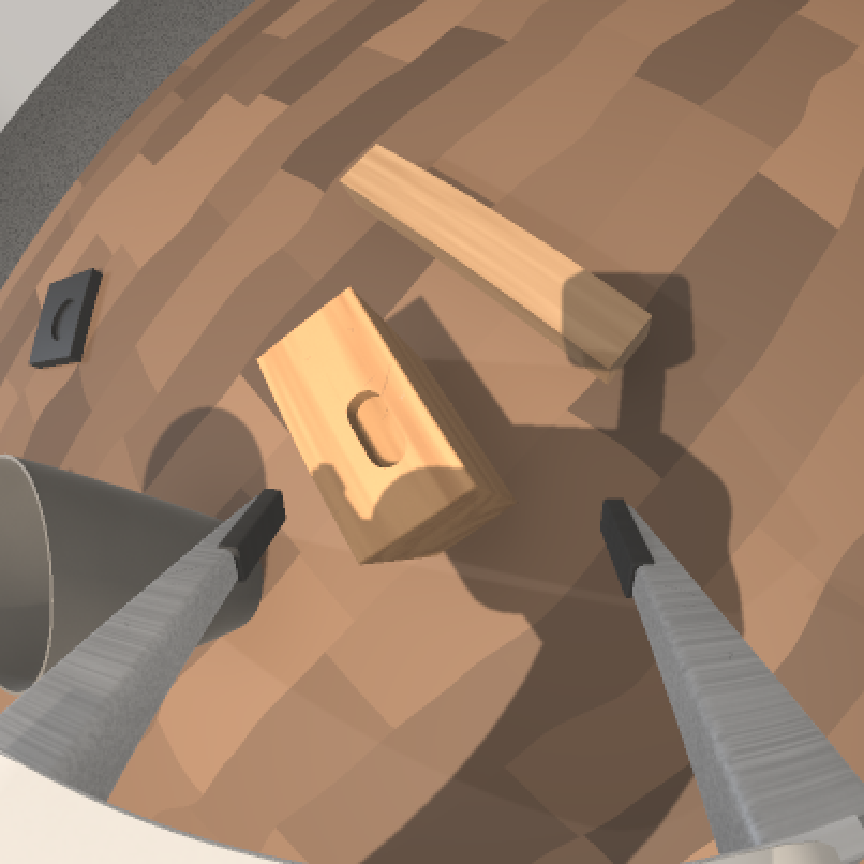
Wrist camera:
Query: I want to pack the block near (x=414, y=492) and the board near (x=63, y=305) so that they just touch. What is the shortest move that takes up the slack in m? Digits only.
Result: 0.235
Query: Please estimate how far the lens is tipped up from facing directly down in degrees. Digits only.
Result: 21
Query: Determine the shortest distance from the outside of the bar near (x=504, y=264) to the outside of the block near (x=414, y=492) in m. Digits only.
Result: 0.042
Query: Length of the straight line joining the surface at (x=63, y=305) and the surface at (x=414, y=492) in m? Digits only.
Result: 0.357
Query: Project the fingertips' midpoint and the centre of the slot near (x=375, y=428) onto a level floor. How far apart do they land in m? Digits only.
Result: 0.035
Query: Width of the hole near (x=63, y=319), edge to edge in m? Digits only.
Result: 0.034
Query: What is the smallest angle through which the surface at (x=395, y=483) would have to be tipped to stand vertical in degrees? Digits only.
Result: 90
